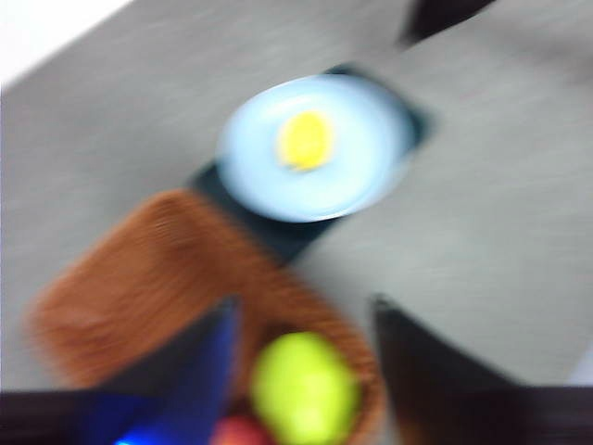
Find the basket. Give the pixel, then the depth in cm.
column 139, row 279, 44.5 centimetres
